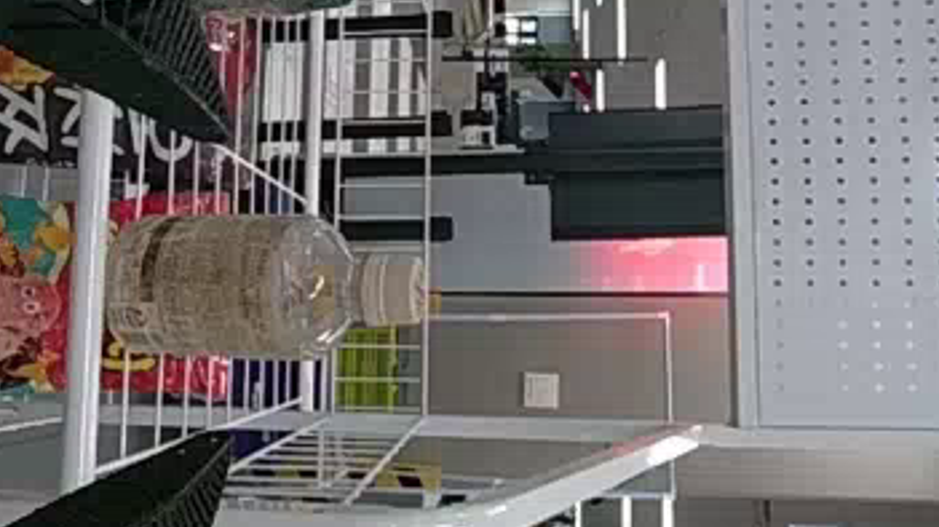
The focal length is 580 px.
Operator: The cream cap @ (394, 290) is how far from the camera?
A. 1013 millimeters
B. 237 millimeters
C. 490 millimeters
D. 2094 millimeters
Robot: B
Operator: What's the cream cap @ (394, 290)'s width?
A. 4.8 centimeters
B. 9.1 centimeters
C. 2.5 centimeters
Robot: C
